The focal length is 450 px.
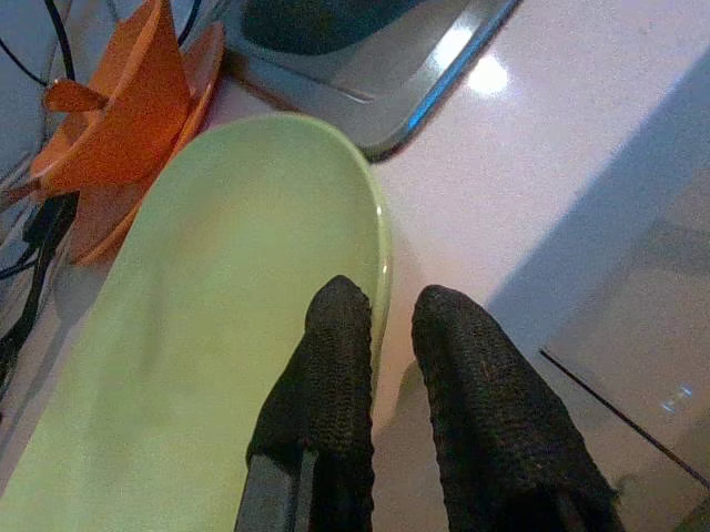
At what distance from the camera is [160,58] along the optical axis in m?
0.263

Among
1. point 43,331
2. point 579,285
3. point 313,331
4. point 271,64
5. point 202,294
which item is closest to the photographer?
point 313,331

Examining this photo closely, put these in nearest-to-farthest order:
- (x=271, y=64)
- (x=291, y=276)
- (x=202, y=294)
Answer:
(x=291, y=276) < (x=202, y=294) < (x=271, y=64)

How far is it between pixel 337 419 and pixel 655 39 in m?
0.130

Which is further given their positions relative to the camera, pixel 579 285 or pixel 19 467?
pixel 19 467

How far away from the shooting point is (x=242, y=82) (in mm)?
290

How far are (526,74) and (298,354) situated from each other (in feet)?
0.394

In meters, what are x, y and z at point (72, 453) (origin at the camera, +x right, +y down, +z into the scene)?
(-0.132, 0.086, 0.207)

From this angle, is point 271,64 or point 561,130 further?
point 271,64

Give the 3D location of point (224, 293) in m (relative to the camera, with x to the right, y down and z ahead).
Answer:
(-0.055, 0.010, 0.185)

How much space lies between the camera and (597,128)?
12.1cm

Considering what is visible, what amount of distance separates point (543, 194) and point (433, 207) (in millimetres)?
34

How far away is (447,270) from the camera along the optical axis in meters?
0.130

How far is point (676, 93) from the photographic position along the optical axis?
11.2 centimetres

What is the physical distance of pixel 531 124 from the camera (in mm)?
134

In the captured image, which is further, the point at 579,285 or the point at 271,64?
the point at 271,64

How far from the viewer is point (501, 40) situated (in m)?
0.154

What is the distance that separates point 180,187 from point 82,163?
3.49 inches

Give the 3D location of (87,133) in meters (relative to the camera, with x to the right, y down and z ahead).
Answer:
(-0.153, -0.076, 0.253)

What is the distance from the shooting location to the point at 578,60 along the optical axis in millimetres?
133

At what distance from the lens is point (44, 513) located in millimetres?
195

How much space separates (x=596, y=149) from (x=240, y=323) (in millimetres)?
129

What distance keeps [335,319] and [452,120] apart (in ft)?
0.329
